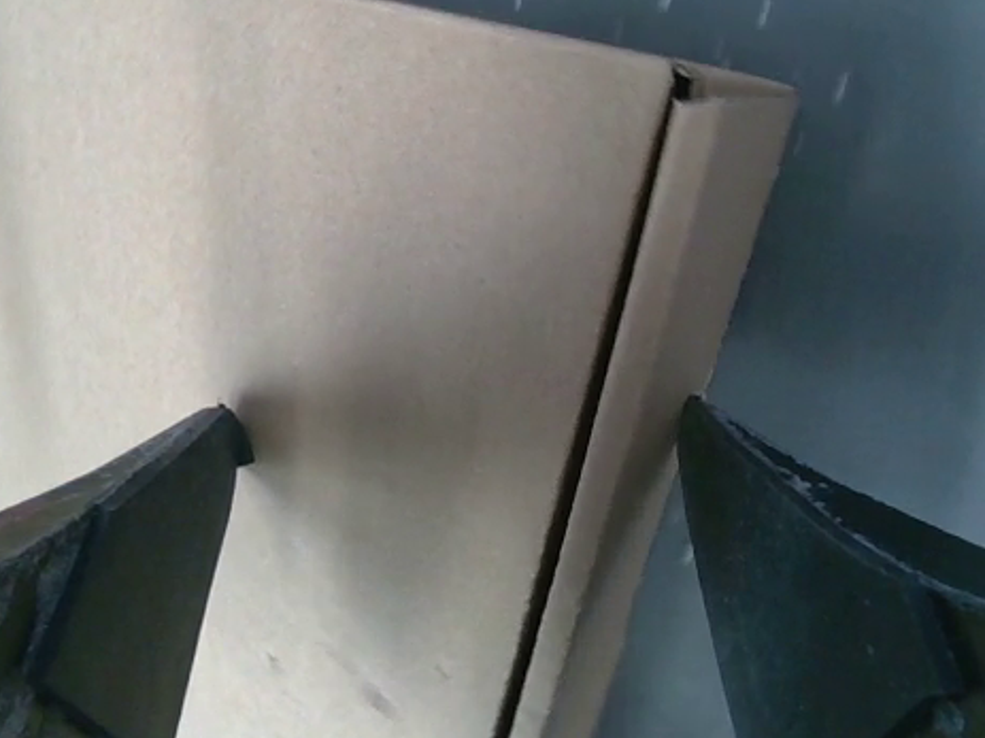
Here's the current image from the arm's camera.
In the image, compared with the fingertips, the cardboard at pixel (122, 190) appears higher.
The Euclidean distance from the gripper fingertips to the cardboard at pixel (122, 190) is 2.9in.
